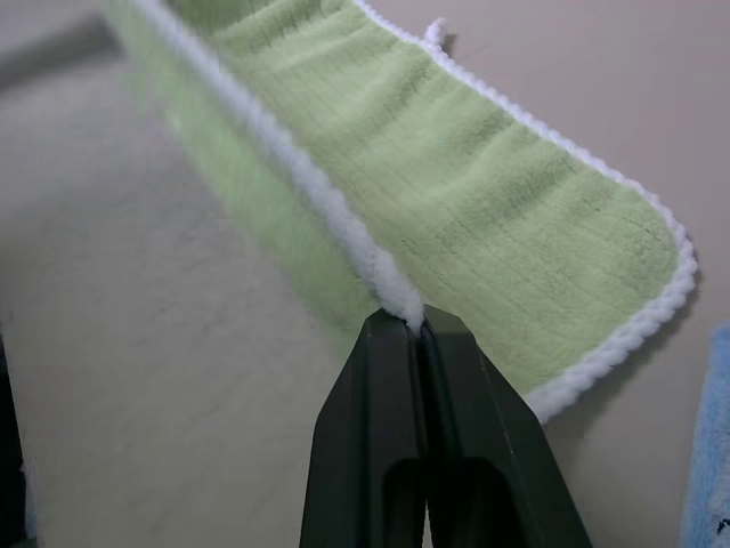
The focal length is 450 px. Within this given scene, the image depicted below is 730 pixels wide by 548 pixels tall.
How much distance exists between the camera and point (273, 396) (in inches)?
6.44

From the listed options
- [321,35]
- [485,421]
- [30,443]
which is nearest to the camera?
[485,421]

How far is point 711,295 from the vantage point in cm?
14.4

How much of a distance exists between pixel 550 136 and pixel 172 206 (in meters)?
0.18

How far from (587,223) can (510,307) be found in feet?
0.16

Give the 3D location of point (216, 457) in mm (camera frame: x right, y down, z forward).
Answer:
(-50, 63, 156)

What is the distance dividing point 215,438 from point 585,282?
0.14m

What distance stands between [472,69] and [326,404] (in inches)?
8.26

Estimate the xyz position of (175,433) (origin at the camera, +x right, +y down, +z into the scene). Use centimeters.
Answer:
(-6.7, 5.8, 16.3)

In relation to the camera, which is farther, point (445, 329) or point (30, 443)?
point (30, 443)

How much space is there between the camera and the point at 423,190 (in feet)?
0.58

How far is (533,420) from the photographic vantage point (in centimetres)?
6.4

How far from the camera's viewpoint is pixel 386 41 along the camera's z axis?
23.7cm

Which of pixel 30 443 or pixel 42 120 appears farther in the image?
pixel 42 120

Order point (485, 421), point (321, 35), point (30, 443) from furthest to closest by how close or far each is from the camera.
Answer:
point (321, 35) → point (30, 443) → point (485, 421)

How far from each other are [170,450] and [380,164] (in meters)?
0.14

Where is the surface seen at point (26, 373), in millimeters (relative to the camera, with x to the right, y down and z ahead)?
(-146, 43, 195)

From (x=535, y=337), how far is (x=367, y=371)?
82 millimetres

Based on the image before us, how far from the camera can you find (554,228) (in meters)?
0.16

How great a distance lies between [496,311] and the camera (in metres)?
0.14

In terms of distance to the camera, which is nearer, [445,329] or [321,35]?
[445,329]

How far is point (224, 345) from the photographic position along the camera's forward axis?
0.586 feet

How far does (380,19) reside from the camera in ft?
0.80
